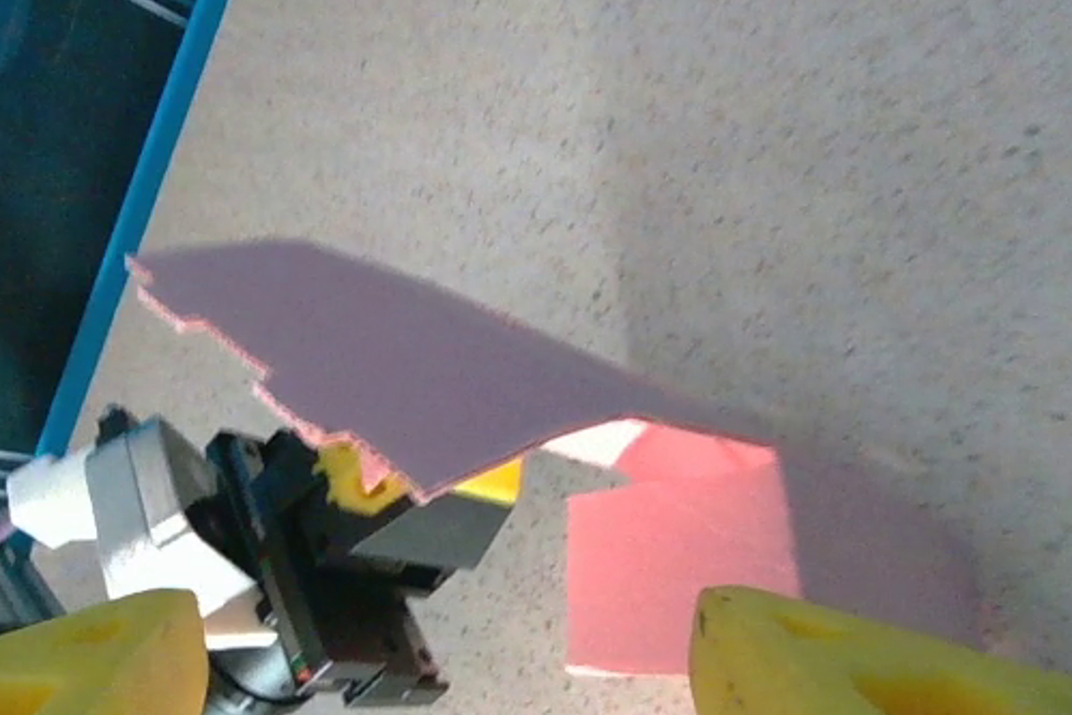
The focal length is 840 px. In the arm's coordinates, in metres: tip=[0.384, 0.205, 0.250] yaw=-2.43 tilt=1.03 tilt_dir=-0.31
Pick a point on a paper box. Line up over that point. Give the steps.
Paper box: at (387, 357)
Going straight down, the gripper lands at: (950, 628)
Error right in the image ~ -0.036 m
Error up in the image ~ 0.047 m
Image right, in the arm's axes = (cos(yaw), sin(yaw)) = (cos(-2.43), sin(-2.43)) = (-0.757, -0.653)
Image up, in the arm's axes = (-sin(yaw), cos(yaw)) = (0.653, -0.757)
Move = error right * image right + error up * image up = -0.036 * (-0.757, -0.653) + 0.047 * (0.653, -0.757) = (0.058, -0.012) m
Target = tip + move = (0.384, 0.205) + (0.058, -0.012) = (0.442, 0.193) m
Distance to move = sqrt(0.058**2 + (-0.012)**2) = 0.059 m
Already lined up (within 0.02 m)? 0.059 >= 0.02, so no
